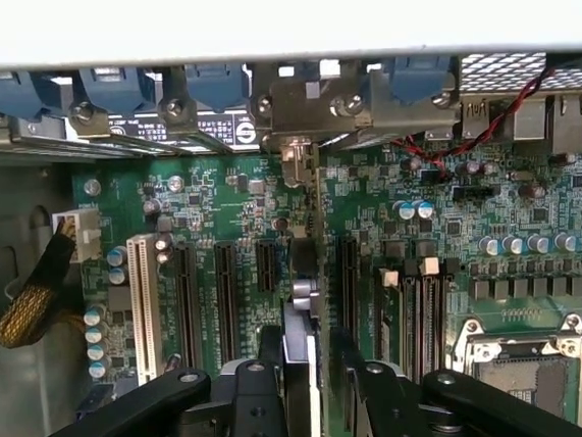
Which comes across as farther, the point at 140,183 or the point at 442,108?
the point at 140,183

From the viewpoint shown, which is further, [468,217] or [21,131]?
[468,217]

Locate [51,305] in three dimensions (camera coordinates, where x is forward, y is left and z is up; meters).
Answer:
(0.141, 0.086, -0.031)

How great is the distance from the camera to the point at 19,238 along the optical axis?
0.165m

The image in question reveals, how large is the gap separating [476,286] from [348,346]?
0.115 m

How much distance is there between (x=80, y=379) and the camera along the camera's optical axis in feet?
0.673

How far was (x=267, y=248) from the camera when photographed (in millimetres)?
201

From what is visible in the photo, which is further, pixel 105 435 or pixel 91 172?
pixel 91 172

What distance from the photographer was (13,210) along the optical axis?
0.162m

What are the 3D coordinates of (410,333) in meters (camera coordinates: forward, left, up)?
(0.213, -0.063, -0.060)

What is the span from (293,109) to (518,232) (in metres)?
0.172

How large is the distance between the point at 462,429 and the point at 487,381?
0.148 m

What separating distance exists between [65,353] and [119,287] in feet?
0.138

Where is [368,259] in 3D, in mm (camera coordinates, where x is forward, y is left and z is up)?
(209, -40, -21)

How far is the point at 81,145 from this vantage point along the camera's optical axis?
0.387 ft

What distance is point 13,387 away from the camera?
157 millimetres

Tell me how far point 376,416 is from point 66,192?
0.184m

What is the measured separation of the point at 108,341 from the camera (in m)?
0.203

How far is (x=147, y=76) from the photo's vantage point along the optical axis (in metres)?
0.079

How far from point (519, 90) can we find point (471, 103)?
0.023 metres

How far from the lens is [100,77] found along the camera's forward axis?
73 millimetres
